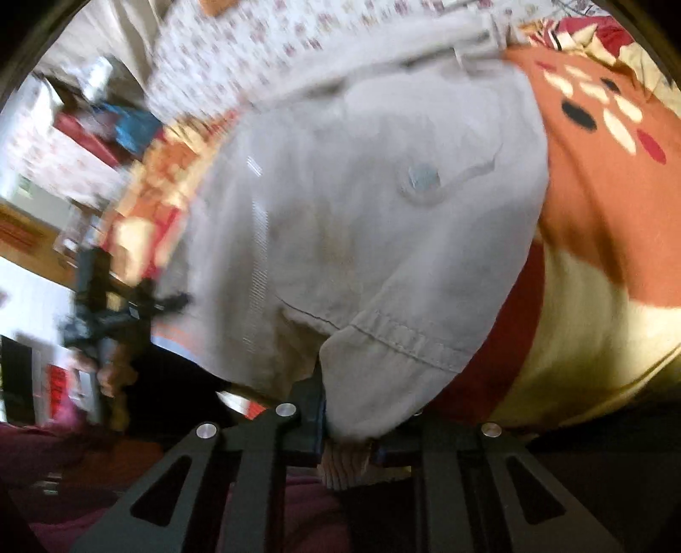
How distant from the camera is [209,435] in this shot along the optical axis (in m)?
0.062

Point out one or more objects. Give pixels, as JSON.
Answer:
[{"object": "bedspread", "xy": [596, 238]}]

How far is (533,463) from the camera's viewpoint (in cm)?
4.5

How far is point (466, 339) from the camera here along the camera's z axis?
0.255 feet

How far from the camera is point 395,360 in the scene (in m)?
0.078

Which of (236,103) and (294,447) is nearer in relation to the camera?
(294,447)

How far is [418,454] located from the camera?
62 mm

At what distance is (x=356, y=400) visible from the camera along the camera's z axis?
7.8 cm

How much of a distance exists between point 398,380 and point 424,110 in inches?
6.77

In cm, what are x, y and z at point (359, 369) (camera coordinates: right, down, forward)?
(0.5, 2.5, 8.2)

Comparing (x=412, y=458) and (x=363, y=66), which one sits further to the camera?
(x=363, y=66)

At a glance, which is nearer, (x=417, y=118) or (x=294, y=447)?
(x=294, y=447)

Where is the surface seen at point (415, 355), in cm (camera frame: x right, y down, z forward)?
(2.2, 2.0, 7.6)

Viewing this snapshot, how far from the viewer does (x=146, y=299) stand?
0.816ft

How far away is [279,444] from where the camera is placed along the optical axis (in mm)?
64

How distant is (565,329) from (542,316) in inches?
0.56

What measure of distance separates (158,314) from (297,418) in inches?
11.21
